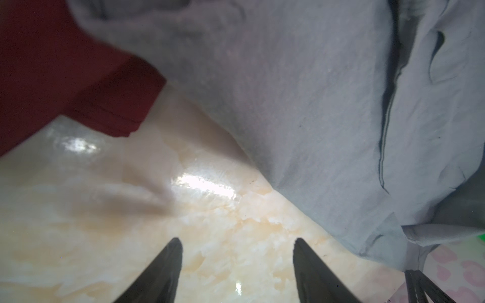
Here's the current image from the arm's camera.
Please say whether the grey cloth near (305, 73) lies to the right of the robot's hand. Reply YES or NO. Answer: YES.
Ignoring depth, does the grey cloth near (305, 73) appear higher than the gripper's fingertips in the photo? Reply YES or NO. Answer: YES.
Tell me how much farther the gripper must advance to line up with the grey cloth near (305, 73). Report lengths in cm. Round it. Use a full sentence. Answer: Depth-wise, along the approach, the grey cloth near (305, 73) lies in front of the fingers by 3 cm.
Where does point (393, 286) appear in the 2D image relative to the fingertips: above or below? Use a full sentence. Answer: Point (393, 286) appears below the fingertips in the 2D image.
